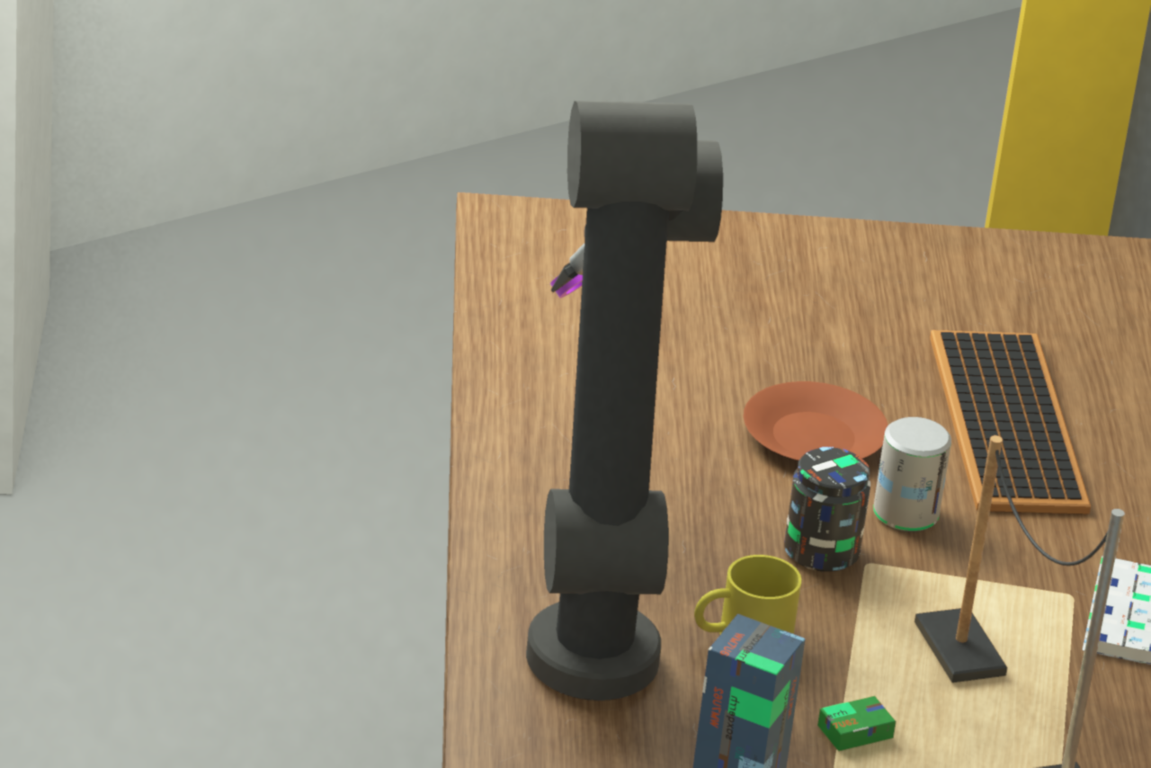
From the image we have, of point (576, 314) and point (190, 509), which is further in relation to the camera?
point (190, 509)

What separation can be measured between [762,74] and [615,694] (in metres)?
3.239

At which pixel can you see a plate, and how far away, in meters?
[814, 419], 4.565 meters

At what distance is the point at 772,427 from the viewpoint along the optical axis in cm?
454.2

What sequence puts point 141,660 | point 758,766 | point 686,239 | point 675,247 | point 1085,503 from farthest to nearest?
point 141,660 → point 675,247 → point 1085,503 → point 686,239 → point 758,766

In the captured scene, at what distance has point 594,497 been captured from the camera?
4.009 metres

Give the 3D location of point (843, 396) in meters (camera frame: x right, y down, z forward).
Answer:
(0.311, 0.014, 4.585)

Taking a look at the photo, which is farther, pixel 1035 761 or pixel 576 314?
pixel 576 314

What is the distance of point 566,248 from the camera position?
4842 mm

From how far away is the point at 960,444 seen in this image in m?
4.538

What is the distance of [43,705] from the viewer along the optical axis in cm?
548.7

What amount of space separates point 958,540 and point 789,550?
7.96 inches

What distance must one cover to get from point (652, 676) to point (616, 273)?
46.0cm

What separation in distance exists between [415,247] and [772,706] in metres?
2.853

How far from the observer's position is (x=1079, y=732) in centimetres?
395.0

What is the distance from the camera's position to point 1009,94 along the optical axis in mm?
5901

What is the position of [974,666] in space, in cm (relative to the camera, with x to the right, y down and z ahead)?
(42.2, 29.9, 417.5)

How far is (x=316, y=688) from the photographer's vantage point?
5571 mm

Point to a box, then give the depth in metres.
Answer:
[856,723], 4.062 metres
